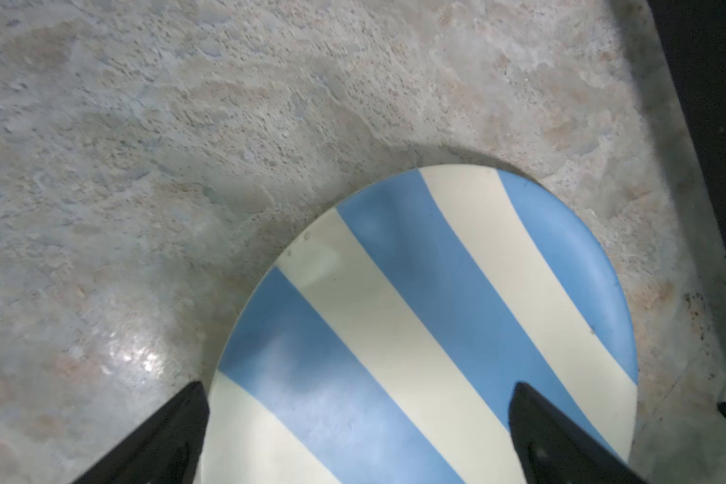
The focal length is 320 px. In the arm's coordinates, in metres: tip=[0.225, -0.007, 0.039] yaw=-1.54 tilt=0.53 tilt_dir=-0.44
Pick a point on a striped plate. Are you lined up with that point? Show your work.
Striped plate: pixel (446, 291)
Going straight down, the gripper lands at: (334, 354)
Offset right in the image ~ 0.050 m
Offset up in the image ~ 0.020 m
Image right, in the arm's axes = (cos(yaw), sin(yaw)) = (cos(-1.54), sin(-1.54)) = (0.031, -1.000)
Image up, in the arm's axes = (-sin(yaw), cos(yaw)) = (1.000, 0.031)
Move = offset right * image right + offset up * image up = 0.050 * (0.031, -1.000) + 0.020 * (1.000, 0.031) = (0.022, -0.049) m
Goal = tip + move = (0.225, -0.007) + (0.022, -0.049) = (0.247, -0.056) m
Distance to move = sqrt(0.022**2 + (-0.049)**2) = 0.054 m
Lined up (within 0.02 m)? 0.054 >= 0.02, so no
